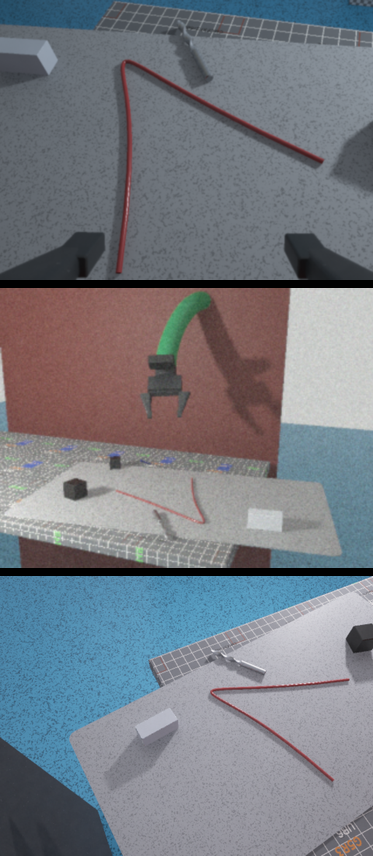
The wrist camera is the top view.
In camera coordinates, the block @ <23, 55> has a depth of 0.399 m.
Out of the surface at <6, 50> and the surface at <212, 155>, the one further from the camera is the surface at <6, 50>.
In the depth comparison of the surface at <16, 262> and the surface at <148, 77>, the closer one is the surface at <16, 262>.
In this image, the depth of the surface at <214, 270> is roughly 0.267 m.
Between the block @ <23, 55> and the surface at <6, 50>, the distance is 0.022 m.
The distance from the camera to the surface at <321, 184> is 0.298 m.
